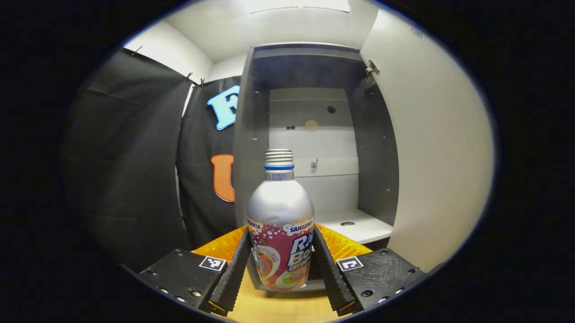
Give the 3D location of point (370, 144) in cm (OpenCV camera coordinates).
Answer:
(26.0, -6.4, 38.7)

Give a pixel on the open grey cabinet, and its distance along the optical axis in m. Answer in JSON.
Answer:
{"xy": [310, 134], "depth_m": 0.522}

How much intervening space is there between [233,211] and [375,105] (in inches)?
31.02

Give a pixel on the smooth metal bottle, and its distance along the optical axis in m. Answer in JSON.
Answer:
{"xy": [280, 224], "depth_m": 0.091}

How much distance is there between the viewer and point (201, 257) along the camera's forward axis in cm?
6.2

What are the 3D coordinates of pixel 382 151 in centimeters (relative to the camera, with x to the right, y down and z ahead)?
(25.6, -3.5, 32.1)

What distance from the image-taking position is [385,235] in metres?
0.219

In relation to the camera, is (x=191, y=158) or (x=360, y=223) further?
(x=191, y=158)

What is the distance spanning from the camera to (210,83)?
81.9cm

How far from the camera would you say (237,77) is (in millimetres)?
820

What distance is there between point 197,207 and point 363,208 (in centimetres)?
82.7

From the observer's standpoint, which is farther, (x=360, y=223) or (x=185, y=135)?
(x=185, y=135)

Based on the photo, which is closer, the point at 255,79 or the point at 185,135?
the point at 255,79

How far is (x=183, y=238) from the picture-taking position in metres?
0.600

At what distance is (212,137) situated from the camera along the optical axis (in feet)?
2.454

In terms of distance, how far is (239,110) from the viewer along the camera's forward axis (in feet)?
0.835

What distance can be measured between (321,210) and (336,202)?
0.063 m

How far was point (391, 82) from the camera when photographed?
20.1 cm

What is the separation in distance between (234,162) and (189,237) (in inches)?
33.73
